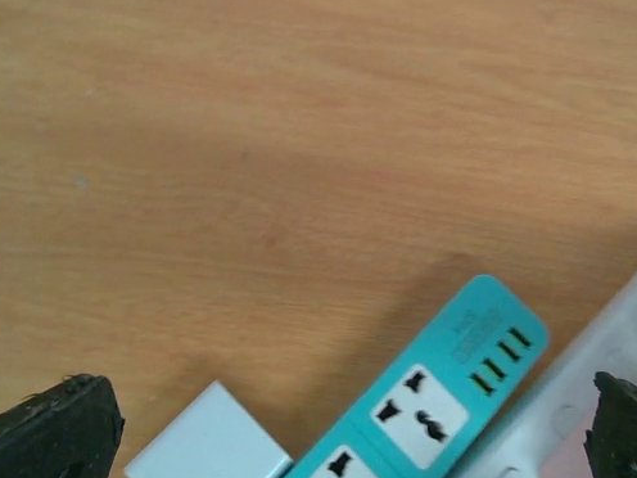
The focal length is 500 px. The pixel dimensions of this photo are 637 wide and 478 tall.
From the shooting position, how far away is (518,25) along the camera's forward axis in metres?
0.364

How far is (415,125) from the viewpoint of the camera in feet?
1.049

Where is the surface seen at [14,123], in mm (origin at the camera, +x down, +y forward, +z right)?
(-65, 291, -172)

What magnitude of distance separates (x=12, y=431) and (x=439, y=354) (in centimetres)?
19.4

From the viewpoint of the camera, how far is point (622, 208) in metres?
0.312

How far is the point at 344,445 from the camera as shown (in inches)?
8.52

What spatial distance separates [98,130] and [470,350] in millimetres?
238

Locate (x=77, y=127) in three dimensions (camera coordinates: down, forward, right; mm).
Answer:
(-64, 294, -138)

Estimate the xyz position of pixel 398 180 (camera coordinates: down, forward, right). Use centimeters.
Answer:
(-3.6, 30.3, 4.9)

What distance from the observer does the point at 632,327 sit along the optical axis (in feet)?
0.820

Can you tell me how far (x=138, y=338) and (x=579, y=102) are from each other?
323 mm

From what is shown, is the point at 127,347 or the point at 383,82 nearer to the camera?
the point at 127,347

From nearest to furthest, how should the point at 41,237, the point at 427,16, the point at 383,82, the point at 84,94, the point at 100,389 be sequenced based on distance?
1. the point at 100,389
2. the point at 41,237
3. the point at 84,94
4. the point at 383,82
5. the point at 427,16

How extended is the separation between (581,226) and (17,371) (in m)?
0.319

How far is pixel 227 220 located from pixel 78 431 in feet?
0.658

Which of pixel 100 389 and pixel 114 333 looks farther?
pixel 114 333

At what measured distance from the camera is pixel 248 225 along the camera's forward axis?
282 mm

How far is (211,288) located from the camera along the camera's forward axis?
0.267m

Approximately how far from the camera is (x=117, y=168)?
287 mm

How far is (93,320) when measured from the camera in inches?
10.03

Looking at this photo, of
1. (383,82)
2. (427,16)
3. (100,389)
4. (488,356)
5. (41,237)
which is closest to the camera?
(100,389)

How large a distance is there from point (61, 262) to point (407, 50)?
25.3 cm

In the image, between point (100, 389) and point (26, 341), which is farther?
point (26, 341)
